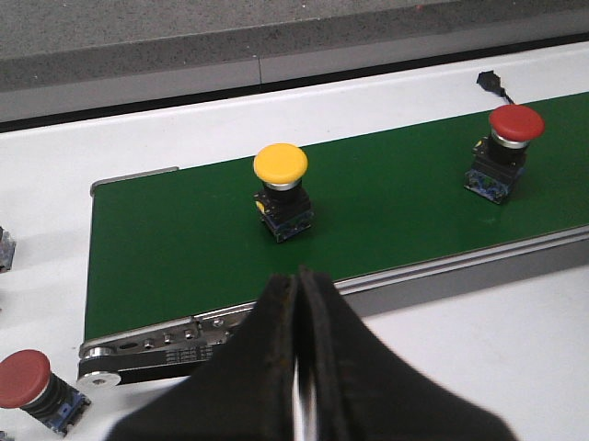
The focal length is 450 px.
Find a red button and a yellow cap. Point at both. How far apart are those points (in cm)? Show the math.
Red button: at (25, 371), depth ~ 29.8 cm
Yellow cap: at (281, 163), depth ~ 31.1 cm
Difference in the image plane ~ 21.7 cm
Depth difference = 31.1 - 29.8 = 1.3 cm
Straight-line distance = sqrt(difference in the image plane**2 + depth difference**2) = sqrt(21.7**2 + 1.3**2) = 21.7 cm
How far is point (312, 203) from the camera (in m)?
0.39
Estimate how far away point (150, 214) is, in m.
0.39
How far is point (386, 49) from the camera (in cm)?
58.7
